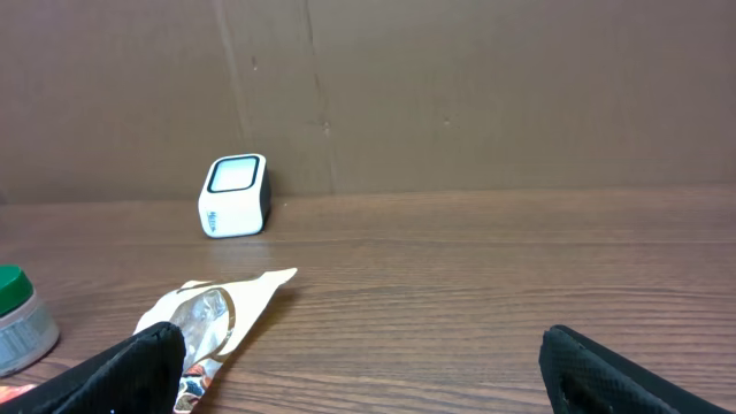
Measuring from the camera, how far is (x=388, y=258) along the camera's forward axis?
1.494ft

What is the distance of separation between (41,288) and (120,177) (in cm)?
29.9

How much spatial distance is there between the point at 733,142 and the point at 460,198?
375 mm

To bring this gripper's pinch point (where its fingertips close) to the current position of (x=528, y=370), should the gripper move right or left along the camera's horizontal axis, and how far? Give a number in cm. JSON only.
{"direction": "right", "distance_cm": 12.9}

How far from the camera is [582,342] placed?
79 millimetres

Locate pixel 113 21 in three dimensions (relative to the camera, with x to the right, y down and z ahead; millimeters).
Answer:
(-403, -295, 592)

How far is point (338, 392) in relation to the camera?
293 mm

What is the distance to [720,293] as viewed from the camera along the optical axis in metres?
0.345

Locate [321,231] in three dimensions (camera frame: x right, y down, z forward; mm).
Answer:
(-62, 37, 534)

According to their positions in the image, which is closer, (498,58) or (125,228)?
(498,58)

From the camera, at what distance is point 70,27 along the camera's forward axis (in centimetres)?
60.9

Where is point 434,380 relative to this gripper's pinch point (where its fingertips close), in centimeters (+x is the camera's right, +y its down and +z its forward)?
(5.5, 10.3, 19.9)

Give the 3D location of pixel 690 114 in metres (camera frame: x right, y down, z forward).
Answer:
(0.447, -0.125, 0.507)

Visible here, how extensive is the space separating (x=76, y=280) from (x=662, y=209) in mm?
779

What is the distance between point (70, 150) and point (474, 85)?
750 mm

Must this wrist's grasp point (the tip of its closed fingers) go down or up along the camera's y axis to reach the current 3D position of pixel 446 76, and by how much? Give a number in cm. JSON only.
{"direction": "up", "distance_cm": 22.2}

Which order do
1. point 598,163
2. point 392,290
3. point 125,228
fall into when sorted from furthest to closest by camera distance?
1. point 125,228
2. point 598,163
3. point 392,290

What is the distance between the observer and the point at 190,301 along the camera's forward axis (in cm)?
34.1

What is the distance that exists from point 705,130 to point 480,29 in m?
0.343

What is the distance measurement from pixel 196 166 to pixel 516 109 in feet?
1.808

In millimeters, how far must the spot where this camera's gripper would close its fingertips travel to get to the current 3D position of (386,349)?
251

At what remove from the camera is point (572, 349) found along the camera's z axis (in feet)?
0.267

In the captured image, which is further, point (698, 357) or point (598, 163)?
point (598, 163)

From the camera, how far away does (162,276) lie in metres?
0.470

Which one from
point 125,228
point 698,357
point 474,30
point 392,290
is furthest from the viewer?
point 125,228

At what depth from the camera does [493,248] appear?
450 mm

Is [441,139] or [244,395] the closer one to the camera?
[244,395]
